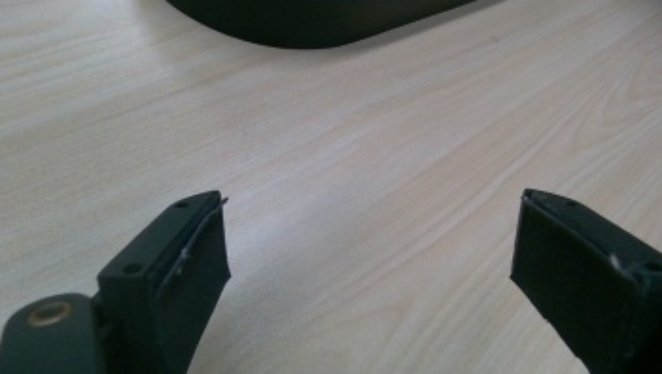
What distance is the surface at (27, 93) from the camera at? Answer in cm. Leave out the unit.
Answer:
14.8
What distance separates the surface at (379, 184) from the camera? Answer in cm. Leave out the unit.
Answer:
17.4
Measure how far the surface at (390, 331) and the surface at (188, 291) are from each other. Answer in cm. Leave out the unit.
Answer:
8.9
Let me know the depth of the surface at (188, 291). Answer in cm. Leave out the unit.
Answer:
7.7
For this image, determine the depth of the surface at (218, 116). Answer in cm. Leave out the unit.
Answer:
16.7
